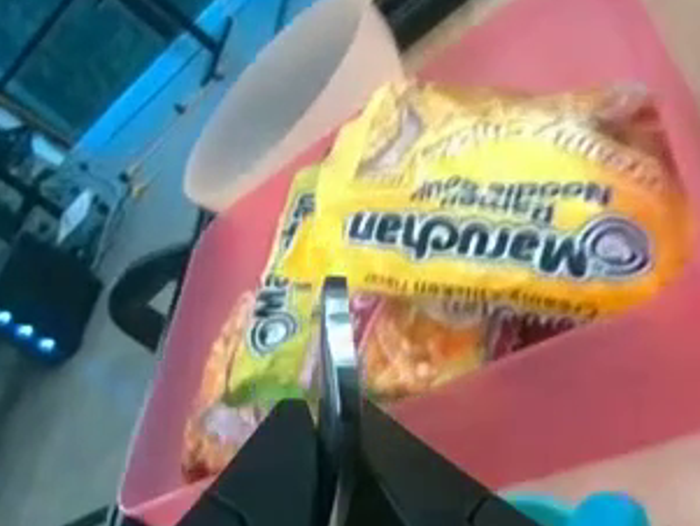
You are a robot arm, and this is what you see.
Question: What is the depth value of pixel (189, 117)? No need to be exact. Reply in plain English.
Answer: Estimated at 4.4 m.

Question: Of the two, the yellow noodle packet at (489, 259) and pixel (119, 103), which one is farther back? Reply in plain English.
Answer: Pixel (119, 103), by depth.

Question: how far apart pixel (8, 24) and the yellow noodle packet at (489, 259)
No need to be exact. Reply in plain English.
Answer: About 5.3 m, straight-line.

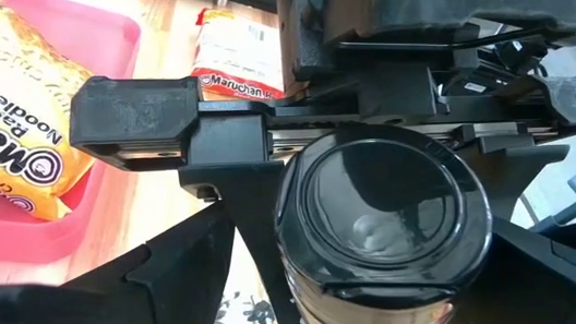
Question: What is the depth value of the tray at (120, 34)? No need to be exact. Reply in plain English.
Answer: Estimated at 0.3 m.

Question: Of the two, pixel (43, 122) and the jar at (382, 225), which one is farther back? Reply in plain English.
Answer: Pixel (43, 122), by depth.

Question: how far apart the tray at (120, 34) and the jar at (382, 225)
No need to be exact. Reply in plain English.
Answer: About 0.3 m, straight-line.

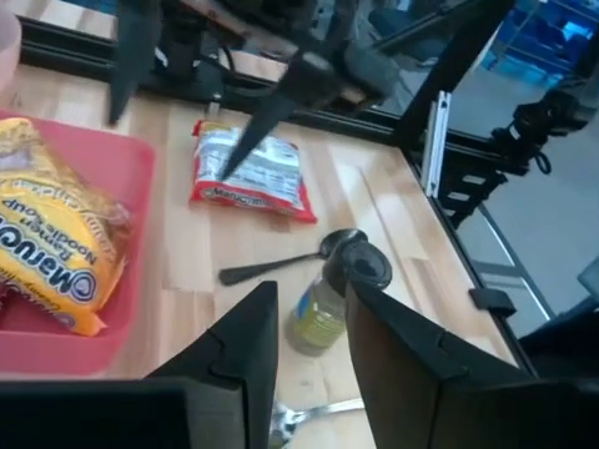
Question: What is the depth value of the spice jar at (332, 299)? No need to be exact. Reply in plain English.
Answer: Estimated at 0.3 m.

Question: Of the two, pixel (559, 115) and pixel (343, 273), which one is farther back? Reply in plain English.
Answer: Pixel (559, 115), by depth.

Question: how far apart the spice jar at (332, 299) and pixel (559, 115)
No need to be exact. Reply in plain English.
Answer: About 0.6 m, straight-line.

